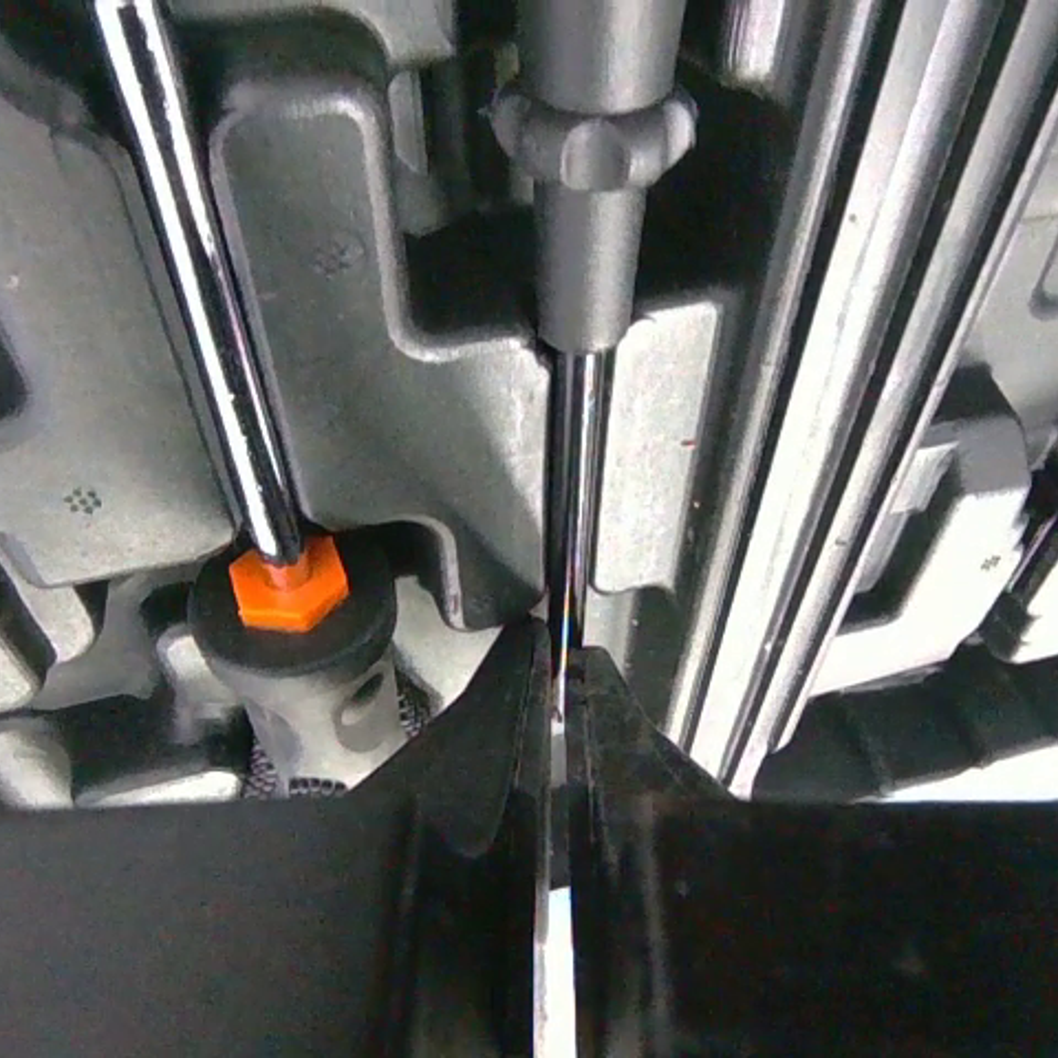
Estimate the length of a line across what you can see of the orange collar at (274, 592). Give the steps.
True size: about 1.2 cm
Endpoints: (234, 603), (347, 573)
Size in the image = sqrt((347 - 234)^2 + (603 - 573)^2) = 117 px
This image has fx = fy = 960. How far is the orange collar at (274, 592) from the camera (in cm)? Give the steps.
Distance from the camera = focal length * true size / size in the image = 960 * 1.2 / 117 = 9.8 cm
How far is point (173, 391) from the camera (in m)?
0.080
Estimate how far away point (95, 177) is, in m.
0.066
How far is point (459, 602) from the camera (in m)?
0.115
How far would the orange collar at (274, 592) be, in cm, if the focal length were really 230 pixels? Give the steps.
Distance from the camera = focal length * true size / size in the image = 230 * 1.2 / 117 = 2.4 cm
